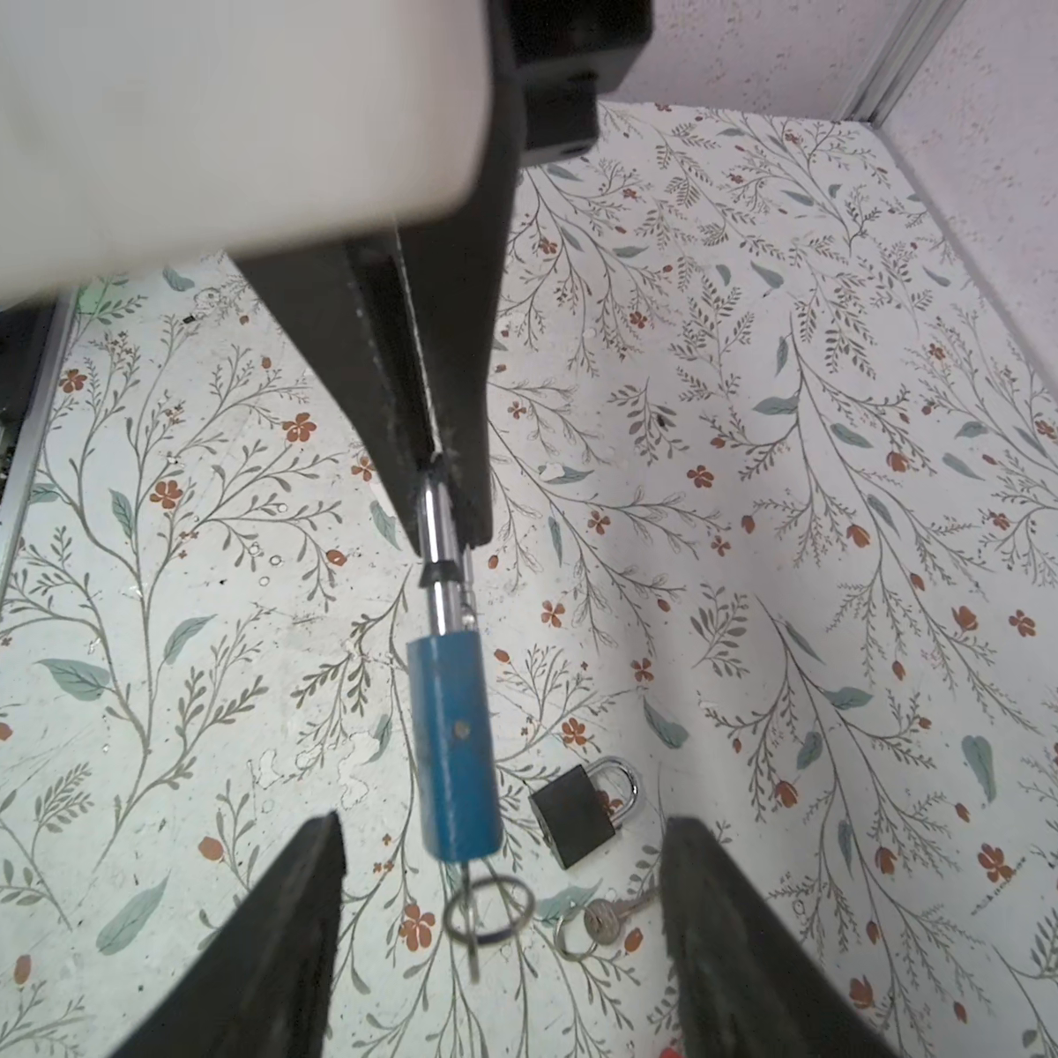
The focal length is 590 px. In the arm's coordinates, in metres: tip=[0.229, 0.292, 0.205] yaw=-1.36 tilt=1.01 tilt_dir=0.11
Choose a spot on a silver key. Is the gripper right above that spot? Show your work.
Silver key: at (607, 912)
Going straight down, the gripper lands at: (496, 850)
Offset right in the image ≈ 0.079 m
Offset up in the image ≈ -0.015 m
Image right, in the arm's axes = (cos(yaw), sin(yaw)) = (cos(-1.36), sin(-1.36)) = (0.209, -0.978)
Image up, in the arm's axes = (-sin(yaw), cos(yaw)) = (0.978, 0.209)
Move = offset right · image right + offset up · image up = 0.079 · (0.209, -0.978) + (-0.015) · (0.978, 0.209) = (0.002, -0.080) m
Target = tip + move = (0.229, 0.292) + (0.002, -0.080) = (0.231, 0.212) m
Length of the move = √(0.002² + (-0.080)²) = 0.080 m
Lined up (within 0.02 m)? 0.080 ≥ 0.02, so no
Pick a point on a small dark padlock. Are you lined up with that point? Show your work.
Small dark padlock: at (572, 813)
Going straight down, the gripper lands at: (496, 850)
Offset right in the image ≈ 0.062 m
Offset up in the image ≈ 0.023 m
Image right, in the arm's axes = (cos(yaw), sin(yaw)) = (cos(-1.36), sin(-1.36)) = (0.209, -0.978)
Image up, in the arm's axes = (-sin(yaw), cos(yaw)) = (0.978, 0.209)
Move = offset right · image right + offset up · image up = 0.062 · (0.209, -0.978) + 0.023 · (0.978, 0.209) = (0.035, -0.056) m
Target = tip + move = (0.229, 0.292) + (0.035, -0.056) = (0.264, 0.236) m
Length of the move = √(0.035² + (-0.056)²) = 0.066 m
Lined up (within 0.02 m)? 0.066 ≥ 0.02, so no
